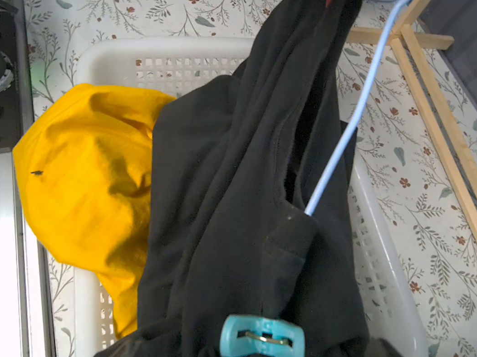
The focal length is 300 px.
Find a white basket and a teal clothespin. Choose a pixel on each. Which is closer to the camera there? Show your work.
White basket: pixel (169, 65), depth ~ 33.3 cm
Teal clothespin: pixel (253, 334), depth ~ 13.7 cm
Depths: 13.7 < 33.3
Closer: teal clothespin
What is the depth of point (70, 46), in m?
0.412
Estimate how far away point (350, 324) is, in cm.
15.4
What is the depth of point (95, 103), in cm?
25.5
